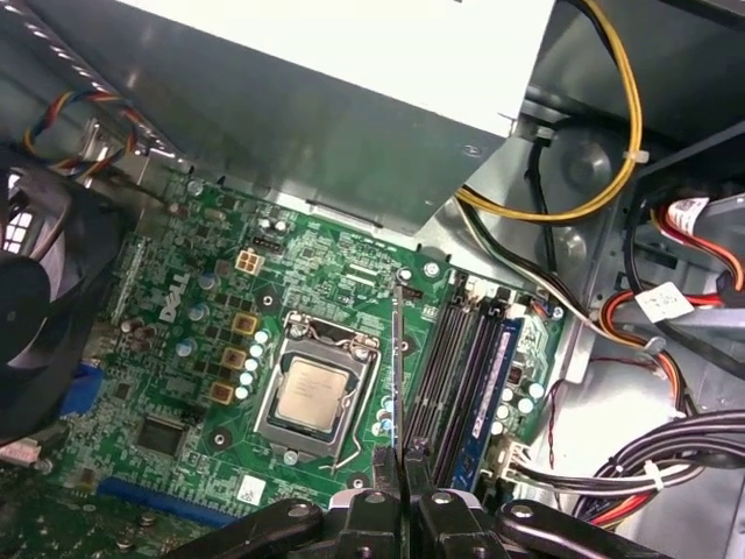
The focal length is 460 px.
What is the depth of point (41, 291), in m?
0.151
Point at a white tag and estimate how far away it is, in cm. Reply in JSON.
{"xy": [664, 303], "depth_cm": 18.0}
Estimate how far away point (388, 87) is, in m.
0.106
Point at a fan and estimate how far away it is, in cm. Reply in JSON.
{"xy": [40, 282], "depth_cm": 14.9}
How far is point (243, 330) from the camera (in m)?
0.234
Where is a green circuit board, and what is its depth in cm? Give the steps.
Location: (169, 425)
Endpoints: (206, 508), (304, 214)
Apparent size = √((304 - 206)² + (508 - 214)²) = 310 px
Physical size ≈ 16.0 cm
Distance from the camera = focal length · physical size / apparent size = 460 · 16.0 / 310 = 23.7 cm
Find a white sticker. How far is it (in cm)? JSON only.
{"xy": [252, 486], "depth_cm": 23.6}
